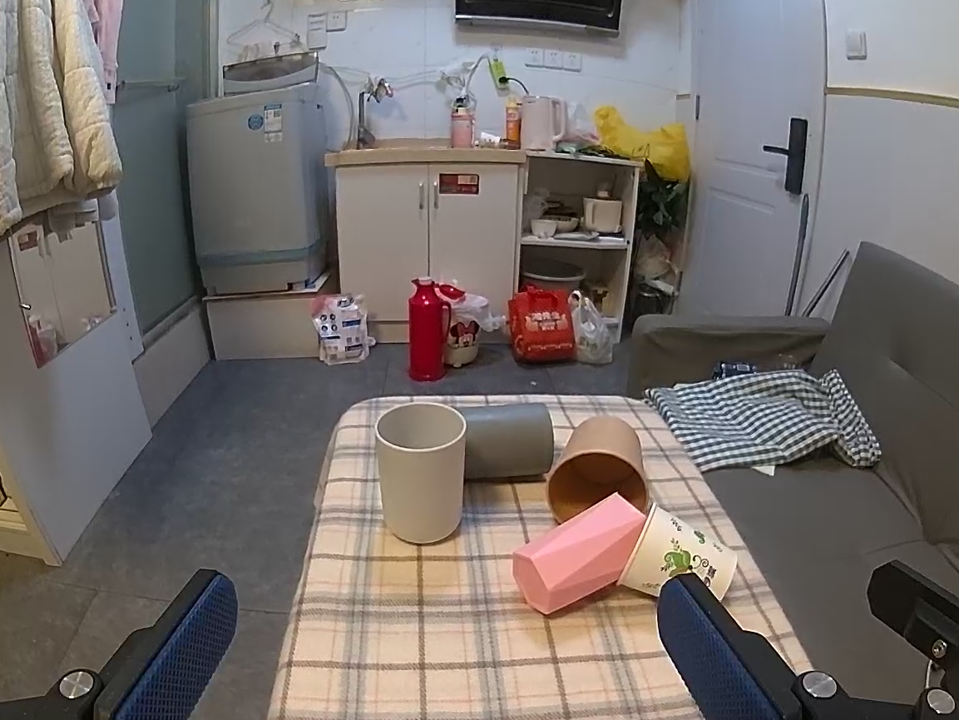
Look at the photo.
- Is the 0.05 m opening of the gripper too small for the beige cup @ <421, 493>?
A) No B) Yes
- B
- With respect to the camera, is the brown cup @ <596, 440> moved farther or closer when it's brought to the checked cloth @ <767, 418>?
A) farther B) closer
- A
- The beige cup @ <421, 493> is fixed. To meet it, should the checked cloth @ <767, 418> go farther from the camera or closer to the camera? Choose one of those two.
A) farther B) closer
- B
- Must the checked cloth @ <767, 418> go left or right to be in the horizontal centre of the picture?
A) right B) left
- B
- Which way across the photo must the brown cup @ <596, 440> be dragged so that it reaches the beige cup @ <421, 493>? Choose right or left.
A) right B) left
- B
